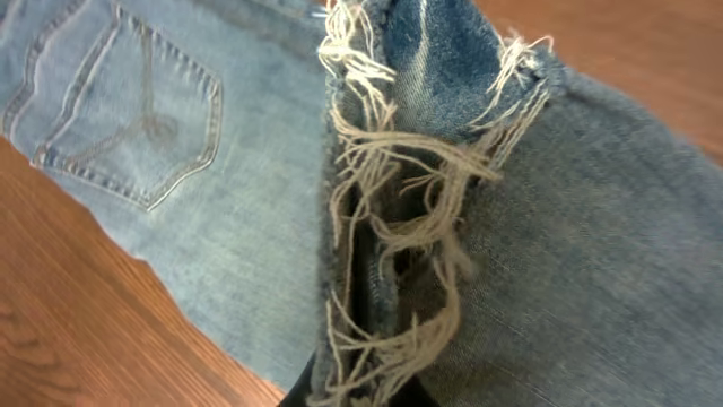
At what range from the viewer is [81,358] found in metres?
0.30

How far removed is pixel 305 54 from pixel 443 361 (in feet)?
0.74

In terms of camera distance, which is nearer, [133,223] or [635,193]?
[635,193]

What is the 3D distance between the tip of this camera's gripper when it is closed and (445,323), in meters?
0.13

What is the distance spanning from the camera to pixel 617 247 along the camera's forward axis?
0.20 metres

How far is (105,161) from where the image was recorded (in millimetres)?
315

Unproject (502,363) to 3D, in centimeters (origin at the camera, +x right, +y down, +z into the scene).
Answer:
(8.2, 9.2, 20.7)

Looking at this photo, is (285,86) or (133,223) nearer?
(285,86)

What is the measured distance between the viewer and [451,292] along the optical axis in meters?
0.21

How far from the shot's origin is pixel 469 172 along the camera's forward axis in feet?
0.71

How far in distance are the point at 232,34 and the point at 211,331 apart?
0.23 m

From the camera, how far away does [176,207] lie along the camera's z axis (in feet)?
0.95

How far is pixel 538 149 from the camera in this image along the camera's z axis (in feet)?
0.71

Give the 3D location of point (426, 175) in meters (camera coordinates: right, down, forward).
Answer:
(0.041, -0.015, 0.218)

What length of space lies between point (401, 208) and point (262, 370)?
149 millimetres

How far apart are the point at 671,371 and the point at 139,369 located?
0.35 m

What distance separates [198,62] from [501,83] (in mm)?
233

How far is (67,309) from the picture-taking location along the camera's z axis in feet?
1.03

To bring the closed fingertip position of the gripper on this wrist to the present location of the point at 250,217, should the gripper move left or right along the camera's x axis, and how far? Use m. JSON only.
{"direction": "left", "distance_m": 0.079}

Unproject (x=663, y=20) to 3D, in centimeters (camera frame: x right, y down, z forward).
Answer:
(17.1, -10.1, 20.4)

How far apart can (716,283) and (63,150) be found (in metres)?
0.48

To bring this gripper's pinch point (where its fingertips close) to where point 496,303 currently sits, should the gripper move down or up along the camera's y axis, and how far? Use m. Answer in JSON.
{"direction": "down", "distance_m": 0.024}

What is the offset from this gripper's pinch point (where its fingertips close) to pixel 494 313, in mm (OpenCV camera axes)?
(79, 30, 117)

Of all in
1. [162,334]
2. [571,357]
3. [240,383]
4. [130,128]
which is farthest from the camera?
[130,128]

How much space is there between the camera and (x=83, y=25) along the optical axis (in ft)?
1.11

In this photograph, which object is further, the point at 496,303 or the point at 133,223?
the point at 133,223

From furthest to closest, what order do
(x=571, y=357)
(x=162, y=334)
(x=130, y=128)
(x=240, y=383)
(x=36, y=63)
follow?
(x=36, y=63) → (x=130, y=128) → (x=162, y=334) → (x=240, y=383) → (x=571, y=357)
